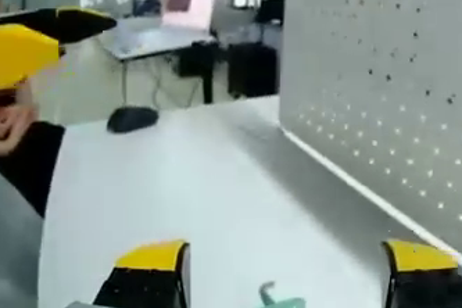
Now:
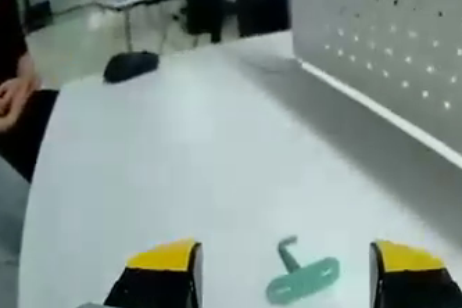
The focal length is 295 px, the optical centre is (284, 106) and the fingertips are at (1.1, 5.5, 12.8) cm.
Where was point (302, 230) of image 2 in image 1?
[279, 278]
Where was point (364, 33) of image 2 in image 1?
[350, 120]
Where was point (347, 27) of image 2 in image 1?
[333, 110]
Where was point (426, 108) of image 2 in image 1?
[404, 193]
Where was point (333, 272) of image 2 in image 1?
out of view
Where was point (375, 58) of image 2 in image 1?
[360, 145]
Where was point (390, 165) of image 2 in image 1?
[361, 235]
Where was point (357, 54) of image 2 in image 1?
[343, 139]
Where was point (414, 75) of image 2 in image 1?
[395, 164]
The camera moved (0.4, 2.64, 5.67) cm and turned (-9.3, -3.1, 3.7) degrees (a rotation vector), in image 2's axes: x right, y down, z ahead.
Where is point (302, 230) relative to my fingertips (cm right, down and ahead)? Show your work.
Same point in image 1: (279, 278)
Lens distortion: too large to triangulate
Depth: about 18.9 cm
Right of the camera: about 1.2 cm
Down from the camera: about 8.5 cm
From the fingertips = (right, down, depth) - fingertips = (1.2, 8.5, 18.9) - (1.1, 5.5, 12.8) = (0.1, 3.0, 6.1) cm
Would closing now pinch that exact spot? no
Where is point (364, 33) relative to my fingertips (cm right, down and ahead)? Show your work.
Same point in image 1: (350, 120)
Lens distortion: too large to triangulate
Depth: about 30.5 cm
Right of the camera: about 8.6 cm
Down from the camera: about -7.9 cm
From the fingertips = (right, down, depth) - fingertips = (8.6, -7.9, 30.5) - (1.1, 5.5, 12.8) = (7.5, -13.4, 17.7) cm
Would closing now pinch that exact spot? no
